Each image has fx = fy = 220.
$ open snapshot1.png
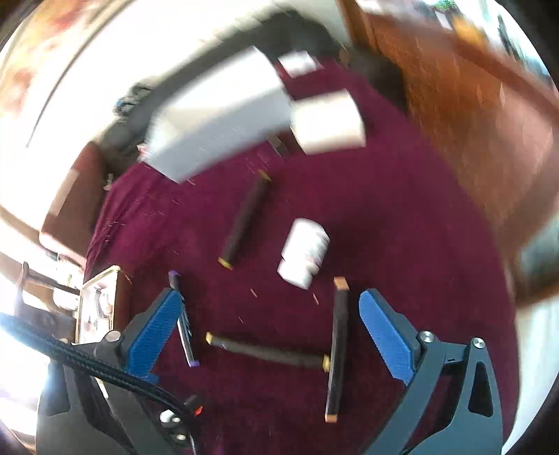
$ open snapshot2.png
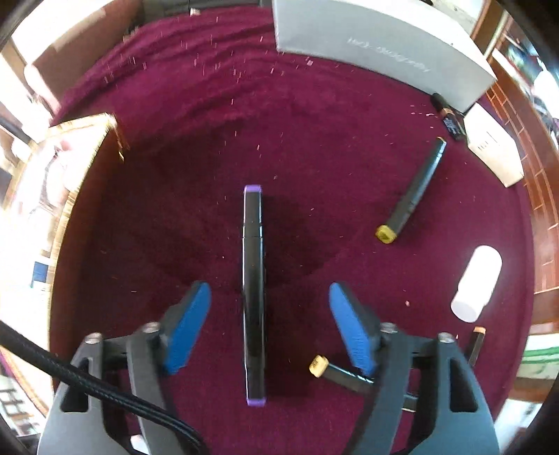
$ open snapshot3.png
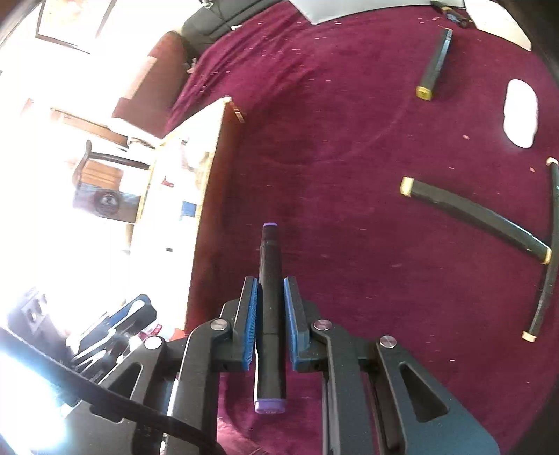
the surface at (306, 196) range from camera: 10 inches
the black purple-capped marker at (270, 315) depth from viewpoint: 4 inches
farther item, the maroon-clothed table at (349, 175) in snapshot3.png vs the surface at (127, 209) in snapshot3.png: the surface at (127, 209) in snapshot3.png
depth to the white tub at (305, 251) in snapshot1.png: 9 inches
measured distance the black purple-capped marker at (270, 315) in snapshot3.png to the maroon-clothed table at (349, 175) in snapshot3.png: 7 inches
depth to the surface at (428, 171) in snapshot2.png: 6 inches
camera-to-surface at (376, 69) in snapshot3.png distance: 8 inches
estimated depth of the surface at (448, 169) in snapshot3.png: 6 inches
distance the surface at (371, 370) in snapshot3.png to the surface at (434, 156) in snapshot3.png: 8 inches
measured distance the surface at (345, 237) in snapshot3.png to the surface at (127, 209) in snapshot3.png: 32 inches
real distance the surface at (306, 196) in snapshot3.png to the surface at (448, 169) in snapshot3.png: 7 inches
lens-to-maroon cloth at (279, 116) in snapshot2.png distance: 7 inches
